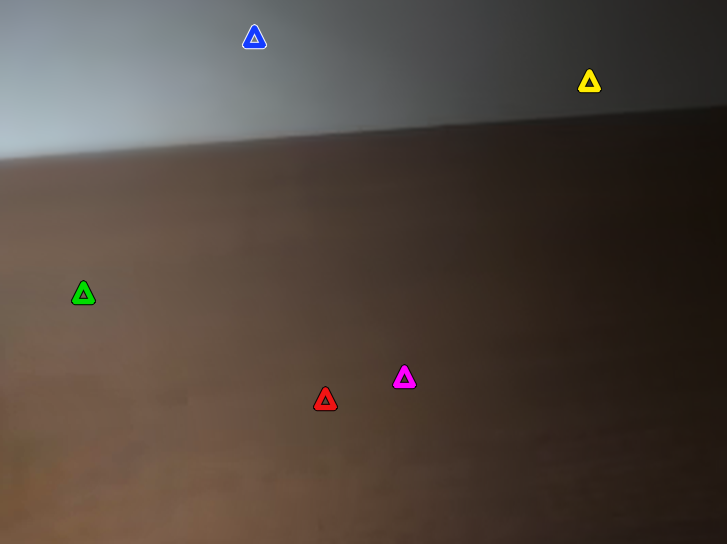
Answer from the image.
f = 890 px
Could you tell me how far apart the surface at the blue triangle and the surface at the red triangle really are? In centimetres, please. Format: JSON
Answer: {"estimate_cm": 29.7}
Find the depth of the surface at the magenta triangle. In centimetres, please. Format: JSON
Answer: {"estimate_cm": 40.4}
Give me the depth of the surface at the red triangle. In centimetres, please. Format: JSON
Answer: {"estimate_cm": 38.9}
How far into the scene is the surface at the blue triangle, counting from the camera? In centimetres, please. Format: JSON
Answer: {"estimate_cm": 58.7}
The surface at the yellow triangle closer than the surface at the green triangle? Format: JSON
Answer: {"estimate": false}
